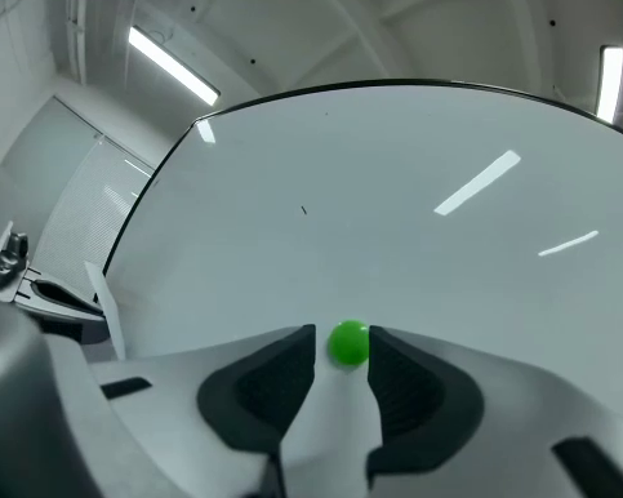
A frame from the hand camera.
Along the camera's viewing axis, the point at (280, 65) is 74.8 in out.
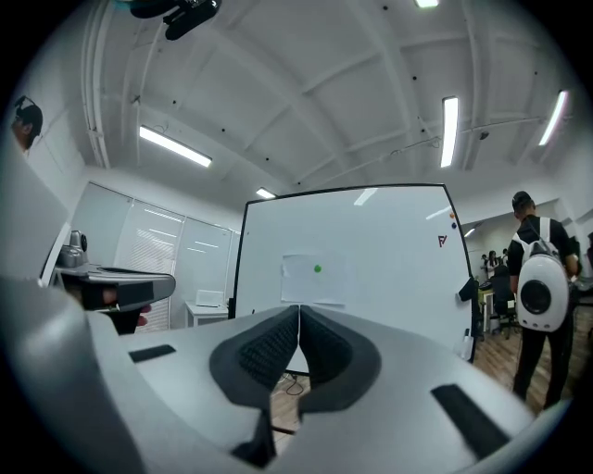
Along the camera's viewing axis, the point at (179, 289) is 87.3 in out.
